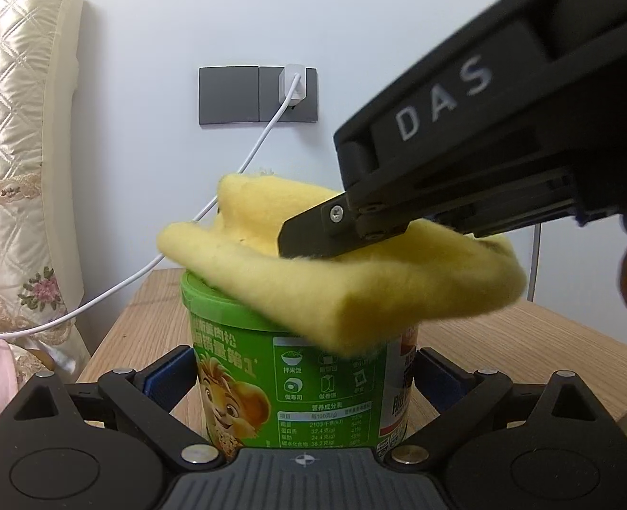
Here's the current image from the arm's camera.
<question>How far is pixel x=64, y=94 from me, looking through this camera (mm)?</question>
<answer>344 millimeters</answer>
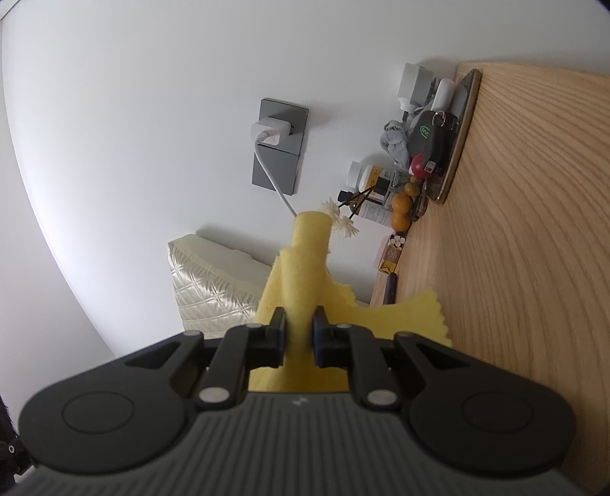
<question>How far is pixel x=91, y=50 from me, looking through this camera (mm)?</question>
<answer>449 millimeters</answer>
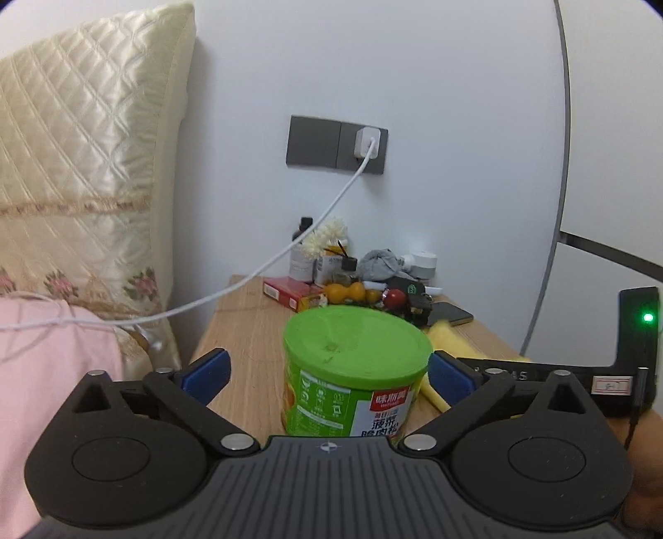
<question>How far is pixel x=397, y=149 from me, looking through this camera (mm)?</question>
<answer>506 millimeters</answer>
